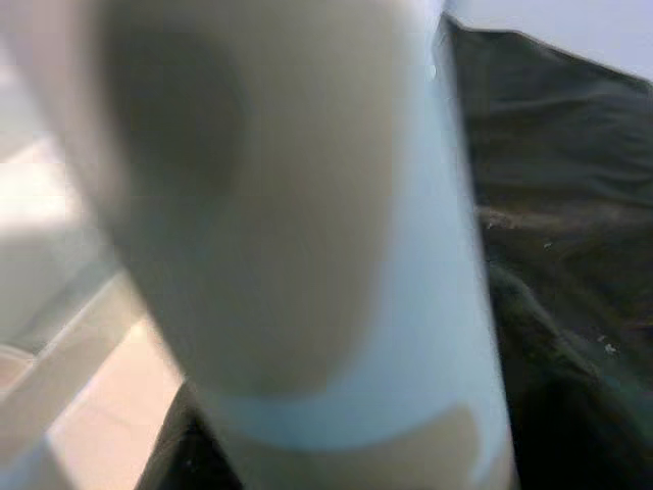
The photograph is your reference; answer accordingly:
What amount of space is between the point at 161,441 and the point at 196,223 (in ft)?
0.169

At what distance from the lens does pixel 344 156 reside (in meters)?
0.081

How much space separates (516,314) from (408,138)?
3.9 cm

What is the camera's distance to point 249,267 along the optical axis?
3.54 inches

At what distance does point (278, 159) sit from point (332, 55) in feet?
0.079

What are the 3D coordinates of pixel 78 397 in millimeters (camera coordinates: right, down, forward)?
(-81, 51, 134)

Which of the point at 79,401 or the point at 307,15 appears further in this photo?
the point at 79,401

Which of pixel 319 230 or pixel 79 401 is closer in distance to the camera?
pixel 319 230

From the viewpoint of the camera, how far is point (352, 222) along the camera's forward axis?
78mm

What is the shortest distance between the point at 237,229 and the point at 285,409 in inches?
1.56

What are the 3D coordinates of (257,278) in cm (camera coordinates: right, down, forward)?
(-1.5, 0.8, 8.9)

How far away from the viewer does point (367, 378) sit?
0.079 m

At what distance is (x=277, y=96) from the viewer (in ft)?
0.295

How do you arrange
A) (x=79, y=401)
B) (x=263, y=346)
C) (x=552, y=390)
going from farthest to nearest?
(x=79, y=401) → (x=263, y=346) → (x=552, y=390)

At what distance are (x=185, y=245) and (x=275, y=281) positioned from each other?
0.111 feet

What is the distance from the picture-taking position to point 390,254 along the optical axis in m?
0.078

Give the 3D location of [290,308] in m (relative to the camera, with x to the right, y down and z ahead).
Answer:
(-0.007, 0.014, 0.083)

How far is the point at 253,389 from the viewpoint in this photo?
3.37 inches

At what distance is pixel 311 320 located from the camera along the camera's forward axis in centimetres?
8.0

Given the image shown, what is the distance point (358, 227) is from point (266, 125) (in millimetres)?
33

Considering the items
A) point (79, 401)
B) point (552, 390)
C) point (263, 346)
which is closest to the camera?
point (552, 390)

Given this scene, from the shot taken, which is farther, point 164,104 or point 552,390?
point 164,104

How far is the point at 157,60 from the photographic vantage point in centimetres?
10.9
